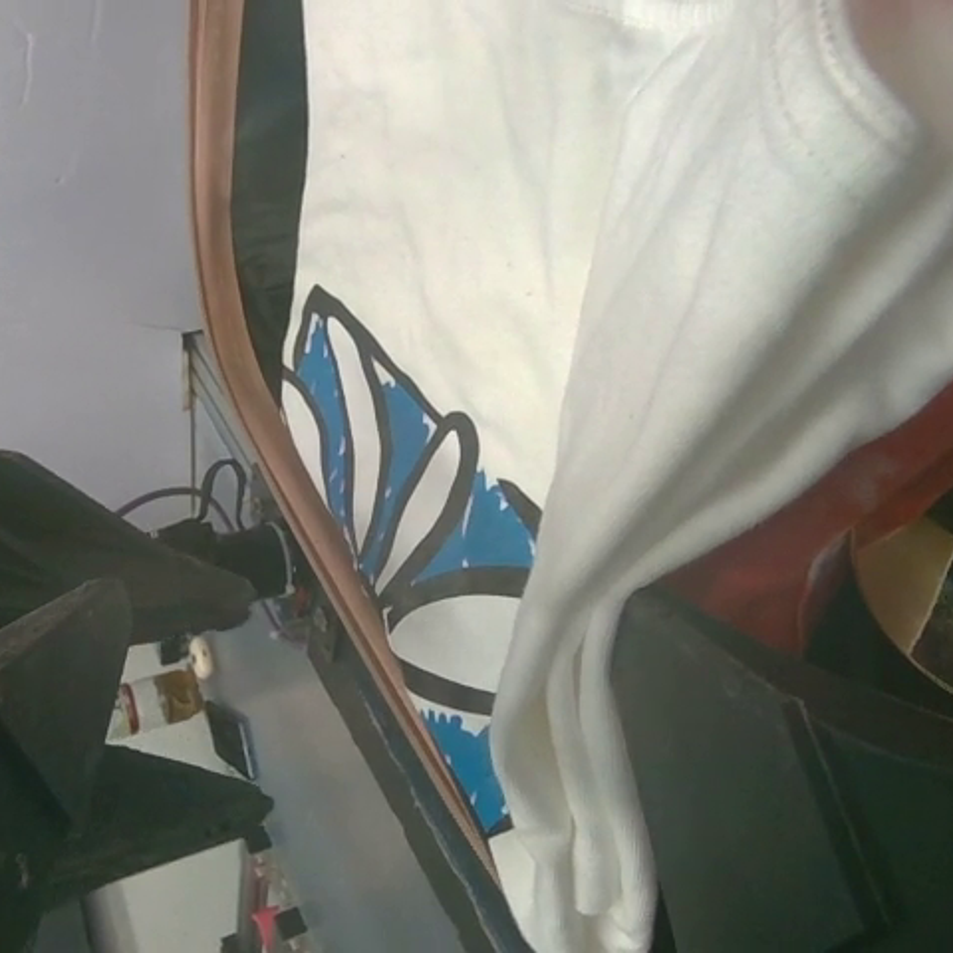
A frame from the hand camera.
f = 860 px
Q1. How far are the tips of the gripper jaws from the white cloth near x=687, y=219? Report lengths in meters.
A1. Approx. 0.078 m

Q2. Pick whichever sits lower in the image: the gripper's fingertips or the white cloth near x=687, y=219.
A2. The gripper's fingertips

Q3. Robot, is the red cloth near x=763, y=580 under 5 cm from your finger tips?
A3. Nope

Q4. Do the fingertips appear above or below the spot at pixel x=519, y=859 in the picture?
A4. Above

